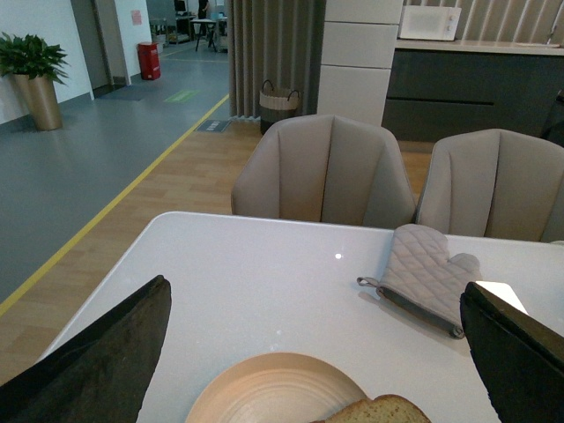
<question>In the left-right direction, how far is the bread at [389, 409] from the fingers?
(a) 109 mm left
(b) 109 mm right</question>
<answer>(b)</answer>
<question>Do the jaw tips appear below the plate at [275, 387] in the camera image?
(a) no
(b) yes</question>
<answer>(a)</answer>
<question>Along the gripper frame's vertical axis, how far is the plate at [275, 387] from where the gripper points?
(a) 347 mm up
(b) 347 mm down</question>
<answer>(b)</answer>
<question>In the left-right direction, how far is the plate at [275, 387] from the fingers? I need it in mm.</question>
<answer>17 mm left.</answer>
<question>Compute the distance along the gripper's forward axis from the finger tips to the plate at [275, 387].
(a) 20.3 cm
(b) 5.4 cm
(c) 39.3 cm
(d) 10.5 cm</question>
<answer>(a)</answer>
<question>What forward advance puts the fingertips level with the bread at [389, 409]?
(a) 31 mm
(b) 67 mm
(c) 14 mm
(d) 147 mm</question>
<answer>(d)</answer>
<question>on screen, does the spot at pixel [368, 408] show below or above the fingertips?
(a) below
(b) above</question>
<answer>(a)</answer>
